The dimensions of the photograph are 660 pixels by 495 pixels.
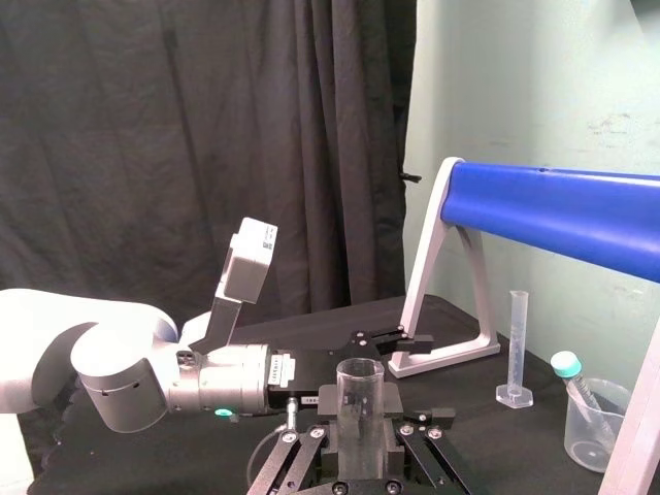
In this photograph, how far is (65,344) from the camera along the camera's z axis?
331 millimetres

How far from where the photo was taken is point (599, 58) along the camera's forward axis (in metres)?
0.683

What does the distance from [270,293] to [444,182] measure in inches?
31.15

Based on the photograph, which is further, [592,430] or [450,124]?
[450,124]

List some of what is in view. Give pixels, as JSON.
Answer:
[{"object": "test tube", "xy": [358, 396]}]

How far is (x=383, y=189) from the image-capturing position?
86.9 centimetres

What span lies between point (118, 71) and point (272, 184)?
1.530ft

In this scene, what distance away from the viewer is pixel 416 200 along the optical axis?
1.317 meters

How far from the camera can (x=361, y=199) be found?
2.831 feet

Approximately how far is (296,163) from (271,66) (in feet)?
0.838

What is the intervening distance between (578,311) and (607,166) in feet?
0.944

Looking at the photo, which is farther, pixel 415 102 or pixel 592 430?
pixel 415 102

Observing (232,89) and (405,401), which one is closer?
(405,401)

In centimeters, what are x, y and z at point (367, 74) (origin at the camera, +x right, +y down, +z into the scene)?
(6.8, -36.3, 81.8)

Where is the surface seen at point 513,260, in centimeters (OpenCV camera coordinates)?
(42.4, 1.5, 95.8)

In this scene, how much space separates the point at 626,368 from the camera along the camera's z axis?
0.719 meters

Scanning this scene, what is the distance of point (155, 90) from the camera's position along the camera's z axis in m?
1.023

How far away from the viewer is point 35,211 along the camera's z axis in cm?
105.1
